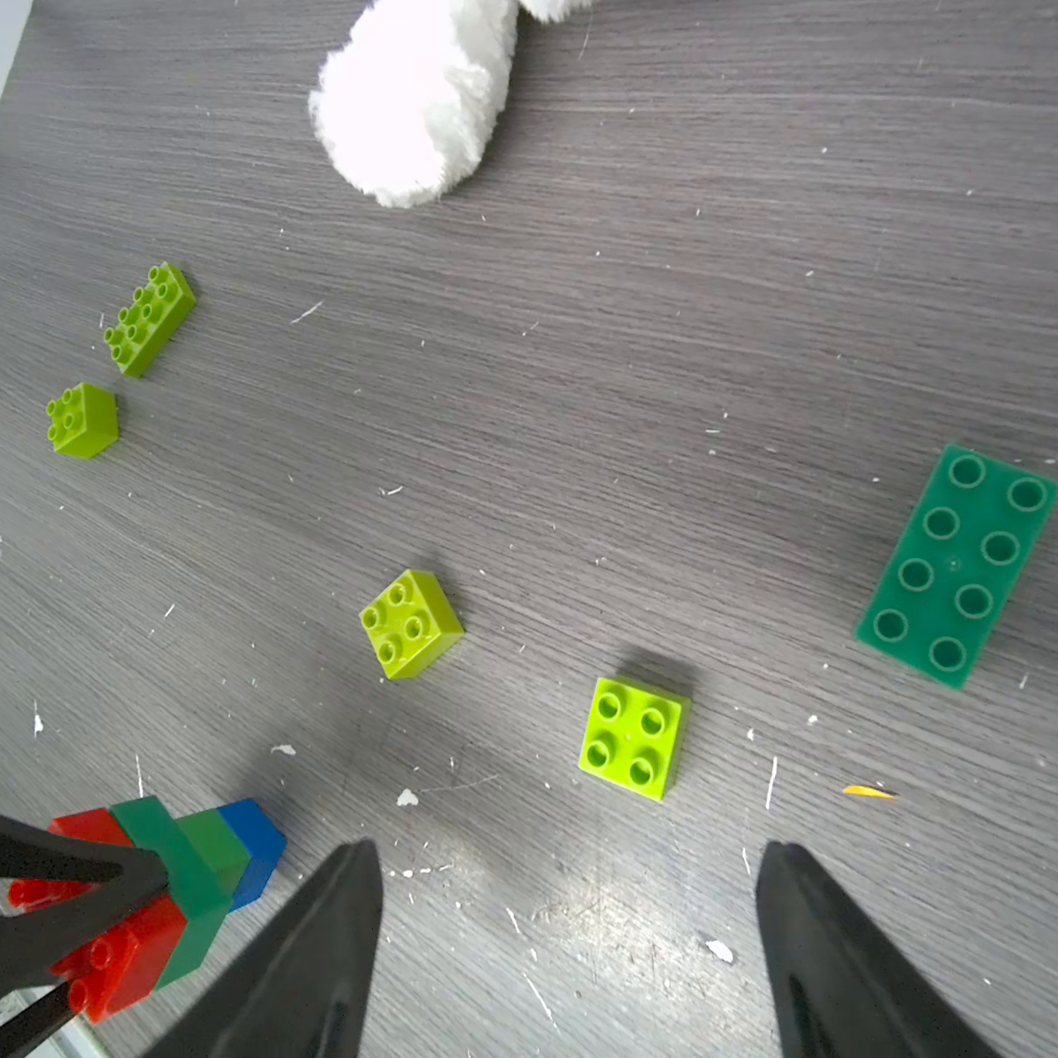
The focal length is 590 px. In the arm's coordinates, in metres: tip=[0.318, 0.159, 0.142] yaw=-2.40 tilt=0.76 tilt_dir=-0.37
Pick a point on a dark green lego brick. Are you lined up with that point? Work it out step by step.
Dark green lego brick: at (984, 509)
Spot straight below the gripper: (730, 757)
Offset right in the picture ≈ 0.082 m
Offset up in the picture ≈ 0.074 m
Picture right, in the arm's axes = (cos(yaw), sin(yaw)) = (cos(-2.40), sin(-2.40)) = (-0.737, -0.675)
Picture up, in the arm's axes = (-sin(yaw), cos(yaw)) = (0.675, -0.737)
Move = offset right * picture right + offset up * picture up = 0.082 * (-0.737, -0.675) + 0.074 * (0.675, -0.737) = (-0.010, -0.110) m
Goal = tip + move = (0.318, 0.159) + (-0.010, -0.110) = (0.308, 0.049) m
Length of the move = sqrt((-0.010)^2 + (-0.110)^2) = 0.110 m
Lined up (within 0.02 m)? 0.110 >= 0.02, so no
